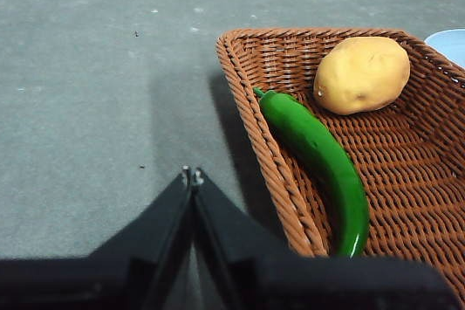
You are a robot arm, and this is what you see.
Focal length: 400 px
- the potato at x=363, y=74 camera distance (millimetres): 314
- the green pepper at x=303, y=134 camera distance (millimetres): 282
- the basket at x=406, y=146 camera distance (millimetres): 317
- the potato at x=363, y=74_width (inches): 3.0
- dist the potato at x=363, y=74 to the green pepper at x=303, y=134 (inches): 3.1
